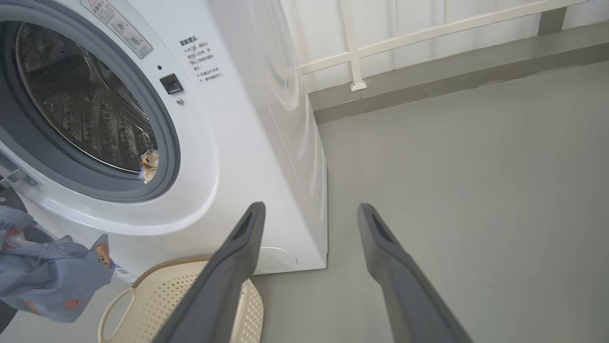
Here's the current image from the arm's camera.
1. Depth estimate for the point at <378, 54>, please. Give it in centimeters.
97.5 cm
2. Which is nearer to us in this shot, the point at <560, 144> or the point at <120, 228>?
the point at <120, 228>
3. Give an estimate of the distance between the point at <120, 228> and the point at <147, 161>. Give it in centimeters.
16.9 cm
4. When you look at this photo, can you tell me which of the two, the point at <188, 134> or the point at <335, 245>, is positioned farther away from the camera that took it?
the point at <335, 245>
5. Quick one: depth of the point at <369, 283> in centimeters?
45.0 cm
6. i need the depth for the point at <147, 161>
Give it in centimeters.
41.5 cm
